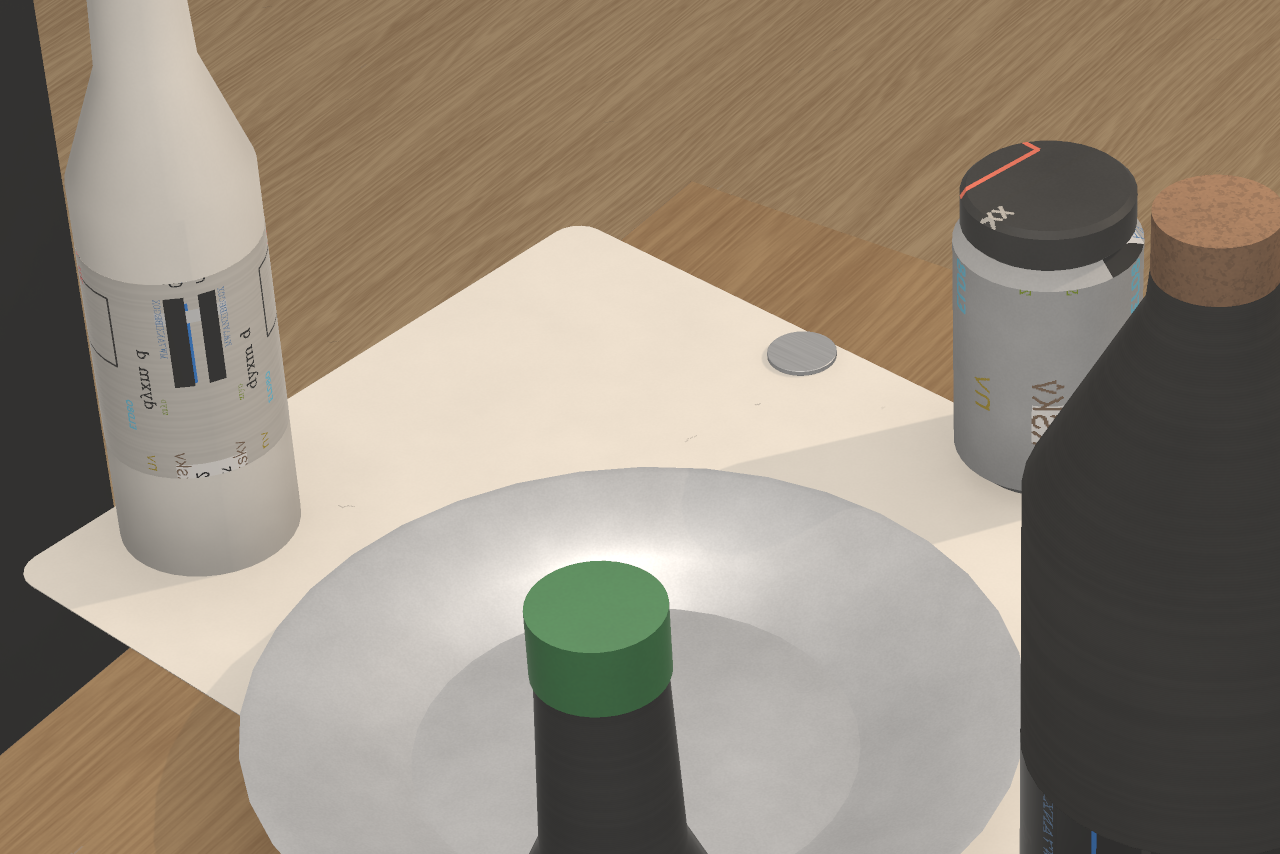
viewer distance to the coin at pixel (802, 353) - 1.4 m
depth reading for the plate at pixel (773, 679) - 1.3 m
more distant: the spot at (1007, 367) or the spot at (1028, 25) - The spot at (1028, 25)
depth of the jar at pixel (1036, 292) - 1.3 m
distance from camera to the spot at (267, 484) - 1.3 m
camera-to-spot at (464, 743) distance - 1.3 m
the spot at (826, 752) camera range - 1.3 m
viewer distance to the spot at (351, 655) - 1.3 m
